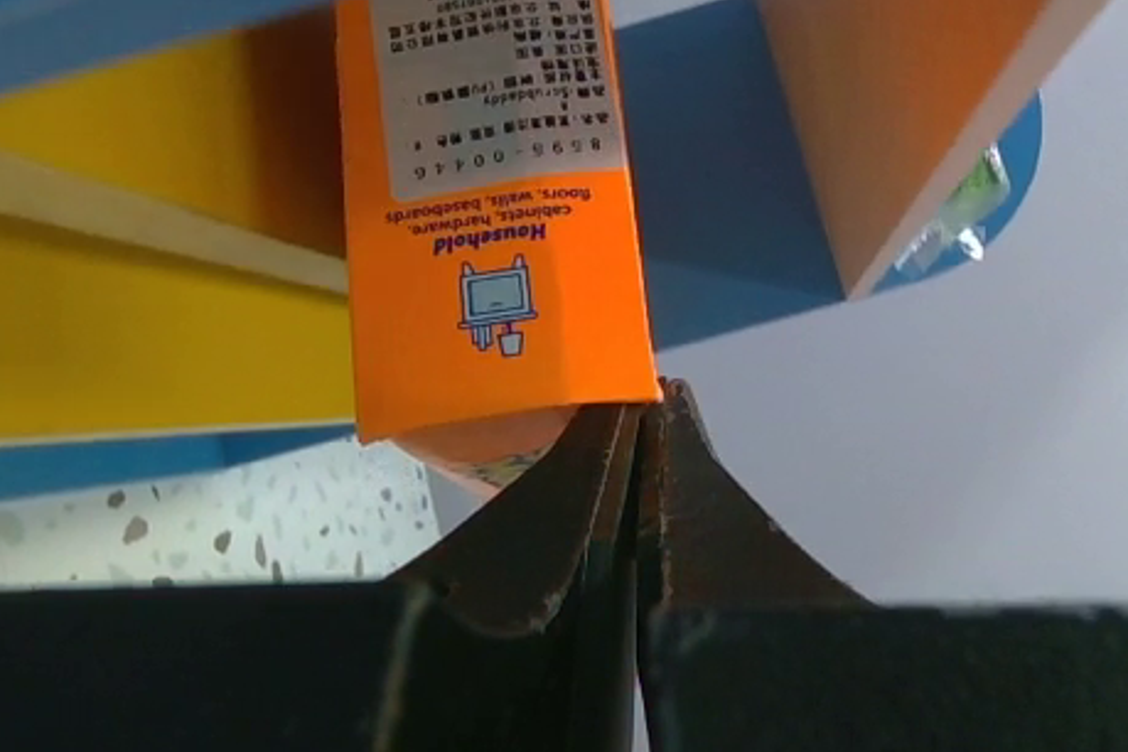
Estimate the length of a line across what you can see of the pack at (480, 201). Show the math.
Physical size ~ 3.9 cm
Endpoints: (346, 217), (629, 184)
Size in pixels = sqrt((629 - 346)**2 + (217 - 184)**2) = 285 px
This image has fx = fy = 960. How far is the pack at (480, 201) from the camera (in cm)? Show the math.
Distance = focal length * physical size / size in pixels = 960 * 3.9 / 285 = 13.1 cm
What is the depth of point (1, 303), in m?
0.263
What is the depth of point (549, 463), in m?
0.104
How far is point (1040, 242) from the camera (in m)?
0.930
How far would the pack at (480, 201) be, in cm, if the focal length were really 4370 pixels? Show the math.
Distance = focal length * physical size / size in pixels = 4370 * 3.9 / 285 = 59.8 cm
